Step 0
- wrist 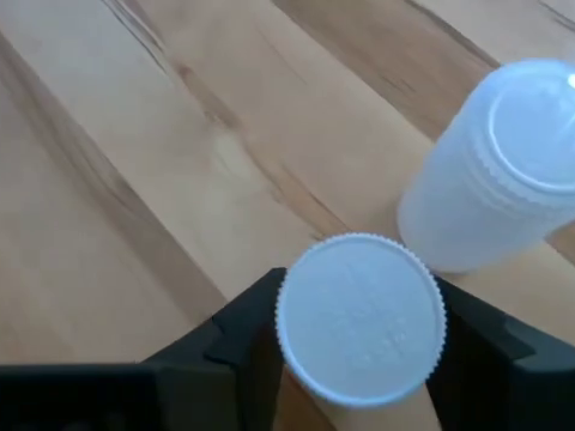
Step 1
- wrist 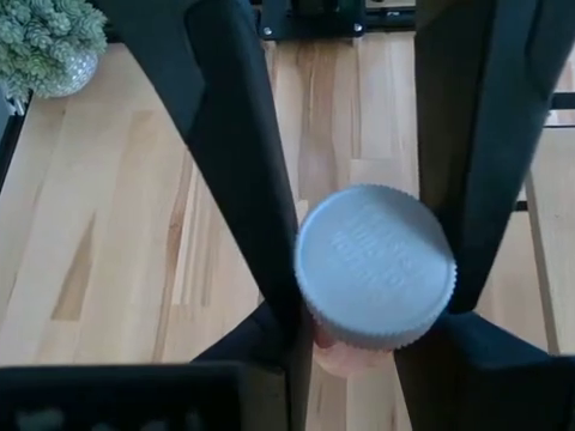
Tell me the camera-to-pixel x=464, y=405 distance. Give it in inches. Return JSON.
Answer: {"result_in": 2}
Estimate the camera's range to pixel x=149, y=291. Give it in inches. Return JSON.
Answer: {"result_in": 16}
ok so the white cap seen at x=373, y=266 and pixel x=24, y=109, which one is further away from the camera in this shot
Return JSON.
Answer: {"result": "pixel x=24, y=109"}
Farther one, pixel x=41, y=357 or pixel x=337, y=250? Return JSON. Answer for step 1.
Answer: {"result": "pixel x=41, y=357"}
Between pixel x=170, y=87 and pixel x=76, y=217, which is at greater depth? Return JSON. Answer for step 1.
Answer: {"result": "pixel x=76, y=217"}
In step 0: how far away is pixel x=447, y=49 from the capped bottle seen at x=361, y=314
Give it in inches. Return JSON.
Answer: {"result_in": 5}
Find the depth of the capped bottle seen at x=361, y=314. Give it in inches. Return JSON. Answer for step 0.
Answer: {"result_in": 2}
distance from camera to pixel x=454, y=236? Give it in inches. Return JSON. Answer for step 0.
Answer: {"result_in": 4}
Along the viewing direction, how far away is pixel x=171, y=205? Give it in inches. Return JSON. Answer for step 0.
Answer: {"result_in": 5}
